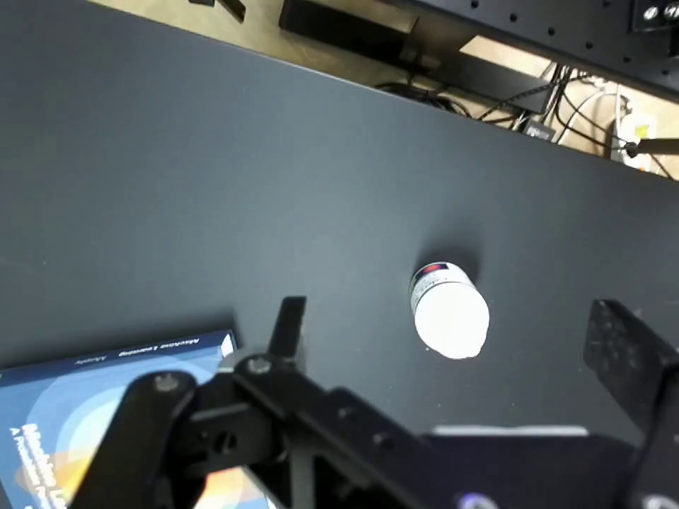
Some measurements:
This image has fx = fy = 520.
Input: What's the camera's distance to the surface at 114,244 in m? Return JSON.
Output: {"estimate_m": 0.470}
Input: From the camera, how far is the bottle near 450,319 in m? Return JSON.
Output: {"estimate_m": 0.372}
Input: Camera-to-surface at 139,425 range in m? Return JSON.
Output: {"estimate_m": 0.094}
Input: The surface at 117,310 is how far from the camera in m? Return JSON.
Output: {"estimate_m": 0.486}
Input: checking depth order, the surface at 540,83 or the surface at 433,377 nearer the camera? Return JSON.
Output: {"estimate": "surface at 433,377"}
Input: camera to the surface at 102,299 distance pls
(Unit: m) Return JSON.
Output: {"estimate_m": 0.484}
